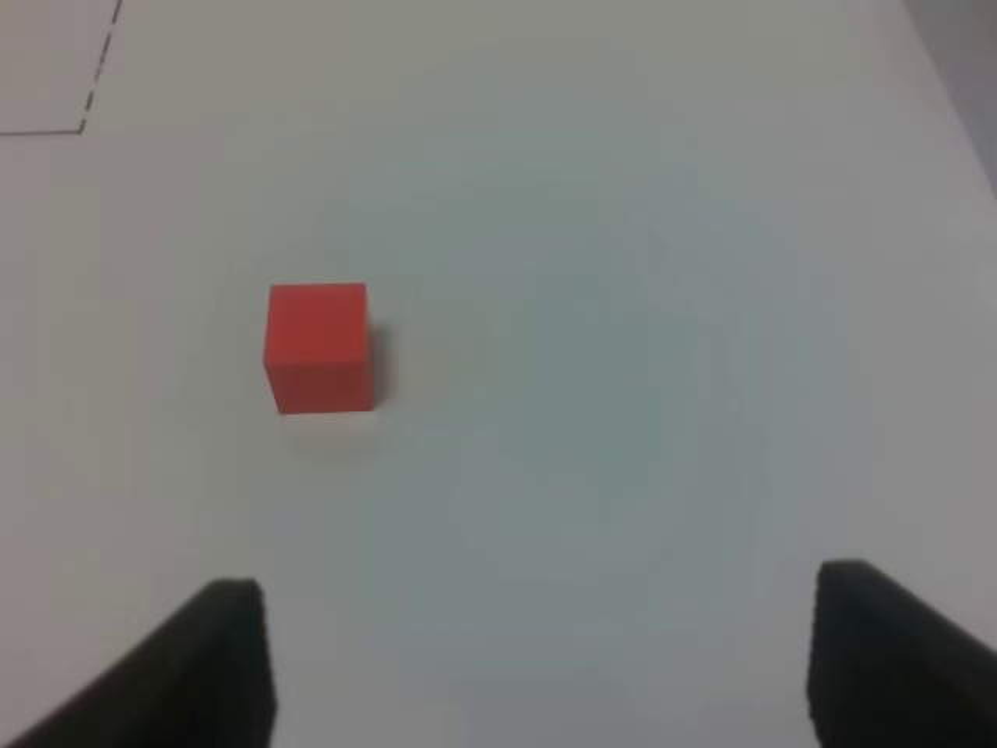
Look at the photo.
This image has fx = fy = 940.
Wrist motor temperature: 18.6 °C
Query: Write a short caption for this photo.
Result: A lone block below a gripper
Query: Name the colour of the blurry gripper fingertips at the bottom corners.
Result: Black
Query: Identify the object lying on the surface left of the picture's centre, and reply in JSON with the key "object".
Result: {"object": "cube"}
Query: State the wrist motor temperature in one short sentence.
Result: The wrist motor temperature is 18.6 °C.
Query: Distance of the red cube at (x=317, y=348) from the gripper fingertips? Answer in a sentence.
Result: The red cube at (x=317, y=348) is located 0.276 metres from the end effector's fingertips.
